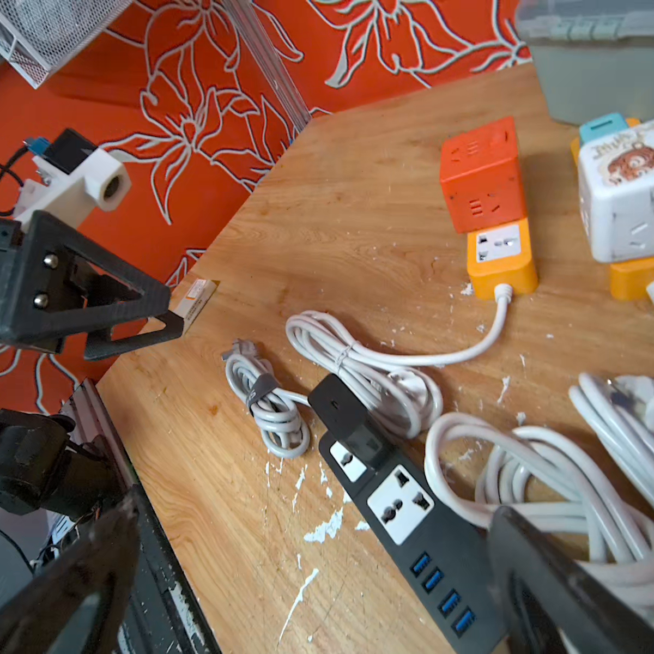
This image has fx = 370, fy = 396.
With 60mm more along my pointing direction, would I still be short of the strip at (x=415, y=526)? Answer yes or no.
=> Yes.
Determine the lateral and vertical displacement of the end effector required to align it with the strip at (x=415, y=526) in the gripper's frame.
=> Right by 64mm, then down by 120mm.
